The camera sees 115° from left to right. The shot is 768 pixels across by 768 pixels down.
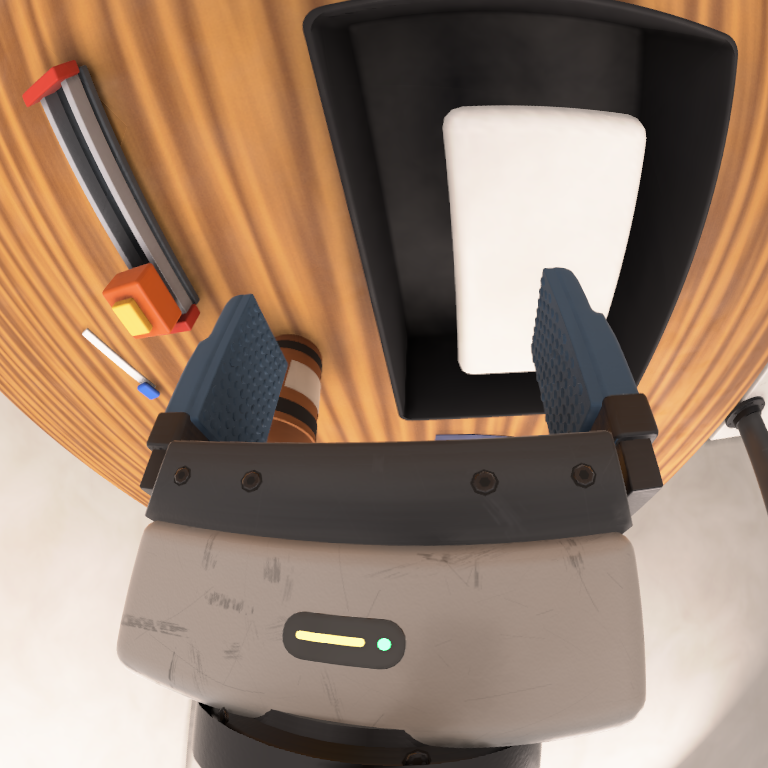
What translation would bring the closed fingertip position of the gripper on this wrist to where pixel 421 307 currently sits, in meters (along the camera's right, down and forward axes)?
(0.026, -0.040, 0.177)

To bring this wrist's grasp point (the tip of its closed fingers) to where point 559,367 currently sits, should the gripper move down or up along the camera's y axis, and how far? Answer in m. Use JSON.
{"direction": "down", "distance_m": 0.018}

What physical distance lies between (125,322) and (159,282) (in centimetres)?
4.1

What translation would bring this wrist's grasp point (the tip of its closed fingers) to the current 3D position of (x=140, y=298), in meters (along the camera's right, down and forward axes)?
(-0.183, -0.040, 0.105)

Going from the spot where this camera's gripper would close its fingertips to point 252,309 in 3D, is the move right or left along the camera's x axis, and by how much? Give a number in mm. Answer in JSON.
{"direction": "left", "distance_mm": 49}

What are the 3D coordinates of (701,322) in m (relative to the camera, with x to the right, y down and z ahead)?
(0.317, -0.061, 0.285)

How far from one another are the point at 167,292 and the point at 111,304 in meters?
0.048

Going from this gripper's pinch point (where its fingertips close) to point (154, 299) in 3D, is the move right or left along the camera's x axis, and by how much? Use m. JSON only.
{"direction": "left", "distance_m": 0.176}

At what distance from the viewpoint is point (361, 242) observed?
169 millimetres

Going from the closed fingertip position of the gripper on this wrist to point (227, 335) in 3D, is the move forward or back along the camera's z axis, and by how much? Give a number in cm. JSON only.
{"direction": "back", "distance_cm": 1.9}

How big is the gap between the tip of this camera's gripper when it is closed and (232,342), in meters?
0.056

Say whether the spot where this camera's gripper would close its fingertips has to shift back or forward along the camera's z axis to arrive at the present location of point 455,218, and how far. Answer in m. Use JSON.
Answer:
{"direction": "forward", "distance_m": 0.027}

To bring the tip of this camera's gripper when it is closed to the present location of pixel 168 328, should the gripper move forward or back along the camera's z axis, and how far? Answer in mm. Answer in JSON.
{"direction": "forward", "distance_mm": 132}

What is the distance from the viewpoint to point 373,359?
0.368m

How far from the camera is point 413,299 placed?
0.300 metres

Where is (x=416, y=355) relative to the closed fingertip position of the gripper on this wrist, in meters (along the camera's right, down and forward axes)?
(0.022, -0.002, 0.191)

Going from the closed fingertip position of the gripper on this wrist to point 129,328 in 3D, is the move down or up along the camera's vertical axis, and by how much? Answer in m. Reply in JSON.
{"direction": "up", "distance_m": 0.021}

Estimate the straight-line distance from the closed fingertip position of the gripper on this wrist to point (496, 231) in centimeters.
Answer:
6.9

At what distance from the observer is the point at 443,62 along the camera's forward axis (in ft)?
0.517

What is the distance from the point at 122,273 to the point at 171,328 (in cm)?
6.2
